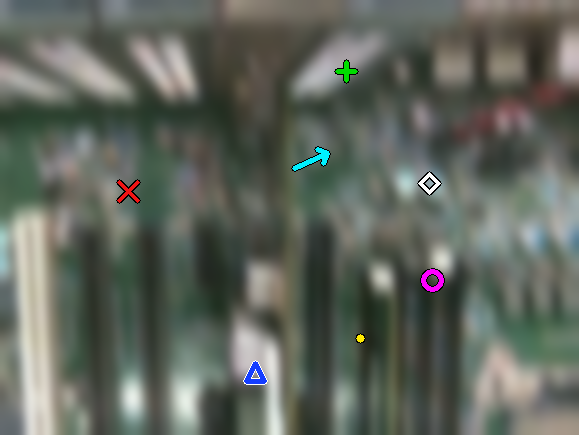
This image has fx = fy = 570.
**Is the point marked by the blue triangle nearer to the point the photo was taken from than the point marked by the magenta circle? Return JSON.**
{"value": true}

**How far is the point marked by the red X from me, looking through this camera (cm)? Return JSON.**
{"value_cm": 20.3}

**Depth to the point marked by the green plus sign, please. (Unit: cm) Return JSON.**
{"value_cm": 15.3}

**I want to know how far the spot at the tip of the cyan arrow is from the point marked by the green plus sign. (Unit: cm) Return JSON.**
{"value_cm": 5.9}

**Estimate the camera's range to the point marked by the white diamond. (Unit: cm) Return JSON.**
{"value_cm": 20.8}

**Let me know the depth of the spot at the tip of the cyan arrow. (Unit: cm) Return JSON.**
{"value_cm": 21.0}

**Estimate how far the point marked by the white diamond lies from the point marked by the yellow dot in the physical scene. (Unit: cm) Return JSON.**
{"value_cm": 6.2}

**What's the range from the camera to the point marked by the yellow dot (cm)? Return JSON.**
{"value_cm": 21.5}

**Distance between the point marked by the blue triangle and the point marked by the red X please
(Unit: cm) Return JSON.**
{"value_cm": 9.6}

